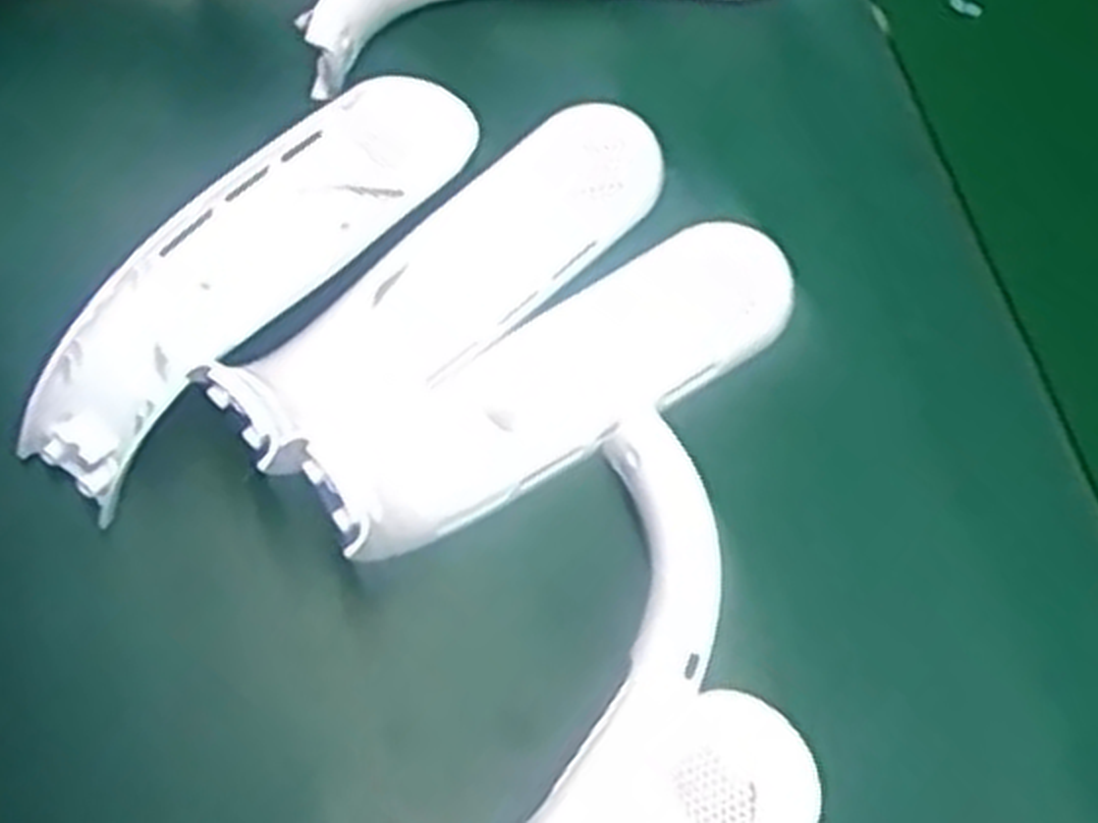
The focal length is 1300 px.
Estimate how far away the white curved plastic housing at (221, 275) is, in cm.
46.3
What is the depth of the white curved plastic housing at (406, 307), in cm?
47.1
